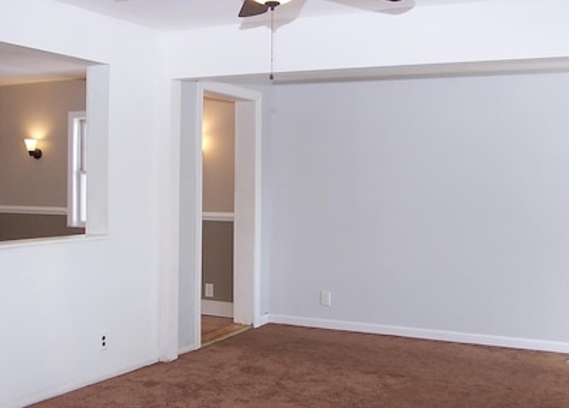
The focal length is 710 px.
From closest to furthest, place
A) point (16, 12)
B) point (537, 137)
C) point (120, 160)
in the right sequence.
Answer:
point (16, 12)
point (120, 160)
point (537, 137)

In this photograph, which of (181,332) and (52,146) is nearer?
(181,332)

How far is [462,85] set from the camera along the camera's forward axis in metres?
5.81

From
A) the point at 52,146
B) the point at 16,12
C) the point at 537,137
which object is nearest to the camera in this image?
the point at 16,12

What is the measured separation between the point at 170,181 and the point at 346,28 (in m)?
1.66

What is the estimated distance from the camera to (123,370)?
4788 mm

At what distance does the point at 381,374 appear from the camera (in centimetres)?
484

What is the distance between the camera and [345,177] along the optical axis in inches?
245

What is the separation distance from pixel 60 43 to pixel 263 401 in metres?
2.49

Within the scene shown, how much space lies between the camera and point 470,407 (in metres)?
4.18

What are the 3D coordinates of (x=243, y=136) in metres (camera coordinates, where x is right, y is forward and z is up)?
(-0.36, 6.25, 0.59)

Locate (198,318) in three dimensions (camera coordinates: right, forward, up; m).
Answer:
(-0.67, 5.44, -0.89)

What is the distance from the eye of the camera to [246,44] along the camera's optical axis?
4.73 meters

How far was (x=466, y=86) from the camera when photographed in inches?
228

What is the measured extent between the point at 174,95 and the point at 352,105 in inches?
70.2

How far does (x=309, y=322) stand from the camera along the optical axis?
6366 mm

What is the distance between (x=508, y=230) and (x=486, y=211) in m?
0.24

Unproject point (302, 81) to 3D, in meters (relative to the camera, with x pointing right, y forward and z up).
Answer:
(0.16, 6.30, 1.08)

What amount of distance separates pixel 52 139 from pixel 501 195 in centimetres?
426

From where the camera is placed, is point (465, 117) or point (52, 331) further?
point (465, 117)

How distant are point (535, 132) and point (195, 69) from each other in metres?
2.70

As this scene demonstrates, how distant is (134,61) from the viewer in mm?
4852

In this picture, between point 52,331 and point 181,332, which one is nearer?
point 52,331
